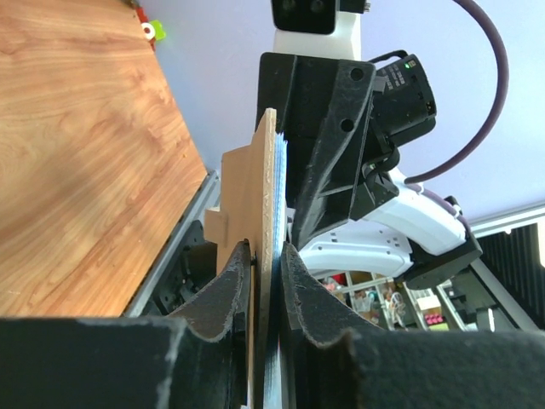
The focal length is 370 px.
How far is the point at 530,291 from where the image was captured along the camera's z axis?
4049mm

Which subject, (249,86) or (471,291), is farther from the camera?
(471,291)

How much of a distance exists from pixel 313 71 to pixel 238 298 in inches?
7.03

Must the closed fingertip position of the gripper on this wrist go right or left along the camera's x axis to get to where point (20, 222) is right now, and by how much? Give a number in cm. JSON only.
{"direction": "left", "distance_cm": 19.0}

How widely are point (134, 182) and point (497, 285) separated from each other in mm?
5040

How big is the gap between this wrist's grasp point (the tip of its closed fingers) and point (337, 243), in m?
0.361

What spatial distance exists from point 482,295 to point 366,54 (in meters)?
4.586

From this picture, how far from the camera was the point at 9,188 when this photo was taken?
0.904 feet

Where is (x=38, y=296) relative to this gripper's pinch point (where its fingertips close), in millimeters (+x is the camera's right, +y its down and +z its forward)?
(-174, 50, 123)

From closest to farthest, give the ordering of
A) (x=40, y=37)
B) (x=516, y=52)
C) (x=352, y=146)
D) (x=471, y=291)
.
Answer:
1. (x=352, y=146)
2. (x=40, y=37)
3. (x=516, y=52)
4. (x=471, y=291)

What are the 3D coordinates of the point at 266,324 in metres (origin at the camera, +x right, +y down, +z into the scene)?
(-0.002, 0.035, 0.106)

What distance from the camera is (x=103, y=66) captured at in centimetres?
46.2

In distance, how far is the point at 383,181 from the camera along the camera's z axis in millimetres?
376

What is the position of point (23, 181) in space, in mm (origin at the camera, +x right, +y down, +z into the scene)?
(-199, -19, 290)

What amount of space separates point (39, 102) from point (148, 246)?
19.1cm

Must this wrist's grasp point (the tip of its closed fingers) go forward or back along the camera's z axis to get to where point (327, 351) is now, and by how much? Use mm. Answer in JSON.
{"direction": "back", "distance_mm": 107}

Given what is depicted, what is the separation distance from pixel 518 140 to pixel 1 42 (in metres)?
0.823

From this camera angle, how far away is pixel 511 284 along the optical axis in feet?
14.216

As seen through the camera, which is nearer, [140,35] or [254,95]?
[140,35]

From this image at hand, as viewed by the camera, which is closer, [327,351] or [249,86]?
[327,351]

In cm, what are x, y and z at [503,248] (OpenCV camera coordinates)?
(274.9, 52.2, 434.4)

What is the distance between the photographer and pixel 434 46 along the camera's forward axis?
66.0cm

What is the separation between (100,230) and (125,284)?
0.061 metres

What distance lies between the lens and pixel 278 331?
4.16 inches

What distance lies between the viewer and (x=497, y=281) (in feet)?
14.747

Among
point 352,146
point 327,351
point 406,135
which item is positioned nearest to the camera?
point 327,351

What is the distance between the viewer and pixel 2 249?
255 mm
